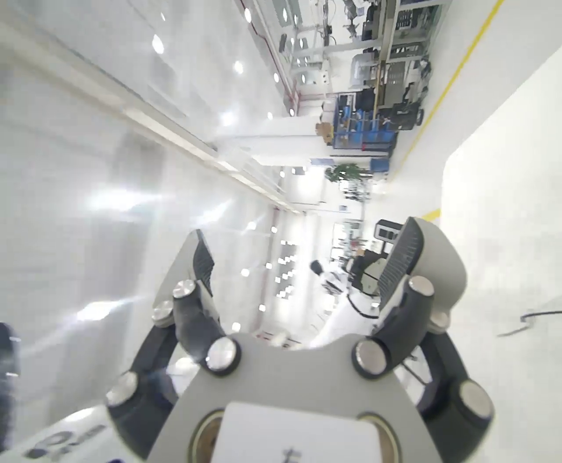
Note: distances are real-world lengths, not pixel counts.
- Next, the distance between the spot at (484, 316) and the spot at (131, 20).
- 5.33 m.
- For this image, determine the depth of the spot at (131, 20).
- 3.16 m.
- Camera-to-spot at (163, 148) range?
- 4.44 m.
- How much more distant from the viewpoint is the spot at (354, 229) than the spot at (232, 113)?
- 1.19 m.
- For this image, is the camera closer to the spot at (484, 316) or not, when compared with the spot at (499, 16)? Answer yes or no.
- Yes.
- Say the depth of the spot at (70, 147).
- 3.21 m.
